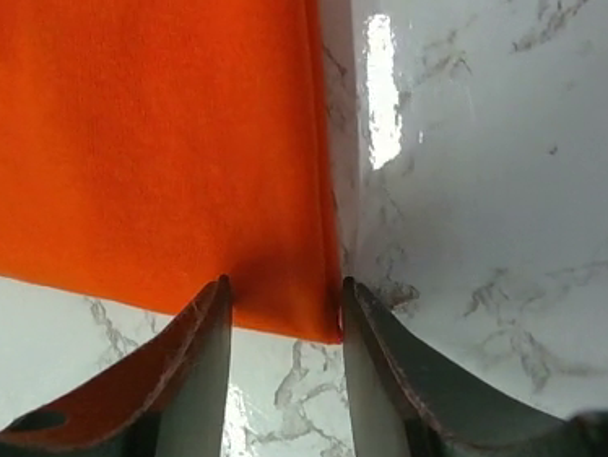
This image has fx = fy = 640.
Which is the more faraway one, the point at (41, 41) or the point at (236, 352)? Reply in plain English. -> The point at (236, 352), by depth.
Give me the range from the camera to the point at (597, 2). Reply in plain English. -> The point at (597, 2) sits about 4.3 in away.
I'd like the distance from the camera to the point at (506, 430). Reply in plain English. -> 2.8 in, roughly.
Which object has the greater depth, the point at (88, 31) or the point at (364, 0)? Reply in plain English. -> The point at (88, 31) is the more distant one.
Give me the range from the camera to the point at (607, 324). Reply in plain English. -> Approximately 5.0 in.
What's the as-the-crow-flies distance from the point at (607, 324) to the point at (364, 0)? Reply in plain English. -> approx 3.2 in
